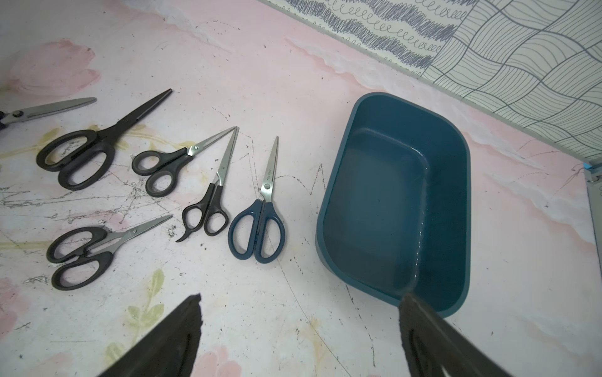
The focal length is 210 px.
What's the distance from the claw tips to the teal storage box near (400, 202) (mm)? No need to be exact. Answer in a sentence.
Distance is 259 mm.
